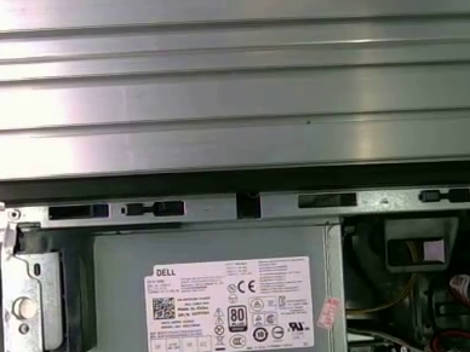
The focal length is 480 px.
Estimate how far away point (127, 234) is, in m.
0.222
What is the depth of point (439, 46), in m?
0.389
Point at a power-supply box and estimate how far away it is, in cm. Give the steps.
Pixel: (207, 306)
Opposite edges: (96, 316), (342, 303)
Span in the image = sqrt((342 - 96)**2 + (316 - 303)**2) = 246 px
Physical span ~ 11.4 cm
Distance from the camera = focal length * physical span / span in the image = 480 * 11.4 / 246 = 22.2 cm
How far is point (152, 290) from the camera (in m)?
0.222
